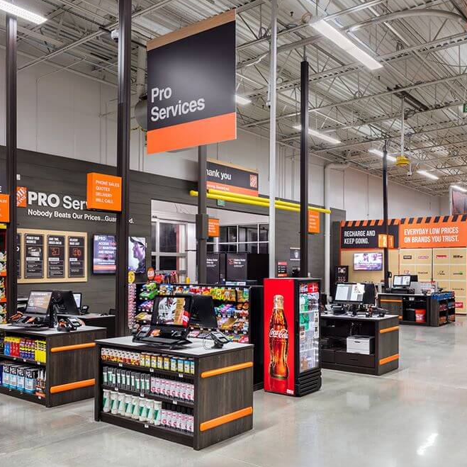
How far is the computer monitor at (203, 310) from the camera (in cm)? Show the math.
Opposite edges: (203, 294), (203, 329)
True size: about 34.4 cm
Size in the image = 329 - 294 = 35 px
Focal length: about 520 px
Distance from the camera = focal length * true size / size in the image = 520 * 34.4 / 35 = 511.1 cm
